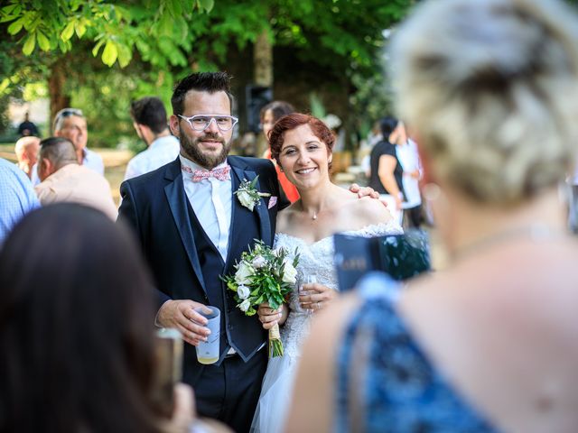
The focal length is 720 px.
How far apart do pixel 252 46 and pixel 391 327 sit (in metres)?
15.0

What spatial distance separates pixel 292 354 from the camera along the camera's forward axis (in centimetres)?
389

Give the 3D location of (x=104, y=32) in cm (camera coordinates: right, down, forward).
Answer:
(-123, -122, 476)

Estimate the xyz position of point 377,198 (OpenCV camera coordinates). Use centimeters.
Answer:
(51, -11, 418)

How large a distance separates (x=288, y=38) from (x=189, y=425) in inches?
600

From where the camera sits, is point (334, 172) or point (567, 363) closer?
point (567, 363)

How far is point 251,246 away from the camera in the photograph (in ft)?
12.5

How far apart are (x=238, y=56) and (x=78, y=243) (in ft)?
49.3

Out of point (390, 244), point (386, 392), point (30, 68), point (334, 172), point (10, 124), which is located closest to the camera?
point (386, 392)

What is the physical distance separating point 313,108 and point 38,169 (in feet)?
31.8

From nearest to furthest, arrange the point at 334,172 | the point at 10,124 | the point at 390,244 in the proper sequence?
the point at 390,244
the point at 10,124
the point at 334,172

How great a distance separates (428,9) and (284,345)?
9.02 ft

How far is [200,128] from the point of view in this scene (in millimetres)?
3863

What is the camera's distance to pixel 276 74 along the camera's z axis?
17812mm

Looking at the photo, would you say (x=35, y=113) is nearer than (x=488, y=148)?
No

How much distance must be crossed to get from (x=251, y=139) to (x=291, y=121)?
9.29m

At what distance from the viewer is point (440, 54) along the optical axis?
1.41m

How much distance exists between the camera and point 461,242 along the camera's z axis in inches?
56.8

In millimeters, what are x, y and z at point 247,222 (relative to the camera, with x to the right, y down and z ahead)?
(-225, 31, 3842)

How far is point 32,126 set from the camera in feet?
29.6

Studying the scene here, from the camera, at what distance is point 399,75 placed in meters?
1.49

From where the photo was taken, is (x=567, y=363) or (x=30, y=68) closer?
(x=567, y=363)

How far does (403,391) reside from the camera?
131 centimetres
